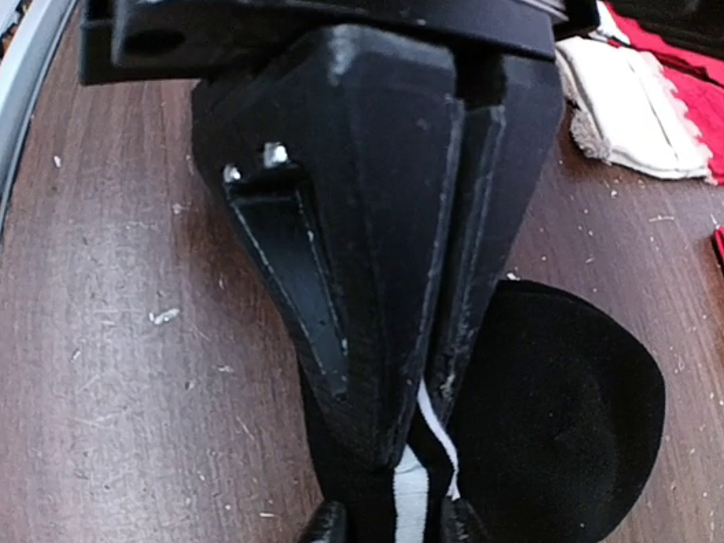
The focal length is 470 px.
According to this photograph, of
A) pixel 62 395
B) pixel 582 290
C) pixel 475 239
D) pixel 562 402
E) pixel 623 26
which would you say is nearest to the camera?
pixel 475 239

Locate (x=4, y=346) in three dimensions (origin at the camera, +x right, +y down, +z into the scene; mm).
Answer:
(-95, 20, 98)

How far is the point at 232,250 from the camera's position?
12.3 centimetres

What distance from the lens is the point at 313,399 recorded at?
0.106 metres

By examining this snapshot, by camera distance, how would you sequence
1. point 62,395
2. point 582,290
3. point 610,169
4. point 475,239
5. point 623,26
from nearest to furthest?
point 475,239, point 62,395, point 582,290, point 610,169, point 623,26

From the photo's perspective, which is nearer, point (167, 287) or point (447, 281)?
point (447, 281)

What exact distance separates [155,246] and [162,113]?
0.161ft

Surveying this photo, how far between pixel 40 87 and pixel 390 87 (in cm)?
15.1

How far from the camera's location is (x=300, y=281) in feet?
0.312

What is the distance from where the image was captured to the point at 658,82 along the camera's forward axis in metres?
0.193

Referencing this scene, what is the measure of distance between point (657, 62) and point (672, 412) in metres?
0.185

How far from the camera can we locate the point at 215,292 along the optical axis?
0.118 metres

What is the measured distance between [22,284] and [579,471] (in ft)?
0.536

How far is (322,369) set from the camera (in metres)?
0.090

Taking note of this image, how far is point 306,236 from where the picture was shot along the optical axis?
98mm

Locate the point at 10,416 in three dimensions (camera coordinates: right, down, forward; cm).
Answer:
(-9.0, 3.6, 9.2)

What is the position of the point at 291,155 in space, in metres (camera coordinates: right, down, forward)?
(-0.010, -0.017, 0.066)

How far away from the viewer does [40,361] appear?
0.326ft

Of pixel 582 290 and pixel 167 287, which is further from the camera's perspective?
pixel 582 290

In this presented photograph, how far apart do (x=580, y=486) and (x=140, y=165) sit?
6.24 inches

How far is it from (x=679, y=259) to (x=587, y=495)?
0.358 ft

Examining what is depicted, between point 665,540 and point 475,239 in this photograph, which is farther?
point 665,540

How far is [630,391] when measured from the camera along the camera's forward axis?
0.412 feet
